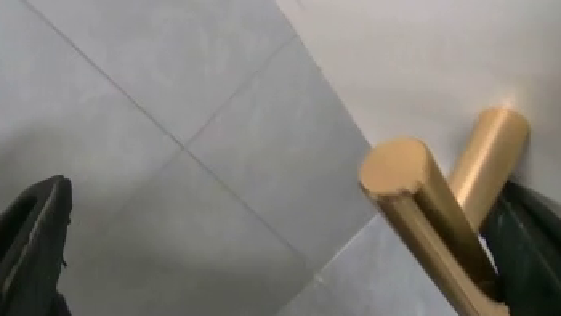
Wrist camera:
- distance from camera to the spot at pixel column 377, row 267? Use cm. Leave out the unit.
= 89
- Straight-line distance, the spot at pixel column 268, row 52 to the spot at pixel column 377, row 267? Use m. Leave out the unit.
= 0.45
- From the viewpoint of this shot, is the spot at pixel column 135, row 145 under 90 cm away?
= yes
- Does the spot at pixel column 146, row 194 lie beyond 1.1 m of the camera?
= no
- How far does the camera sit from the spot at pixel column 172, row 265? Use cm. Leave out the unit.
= 77
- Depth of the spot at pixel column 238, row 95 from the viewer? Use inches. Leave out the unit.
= 25
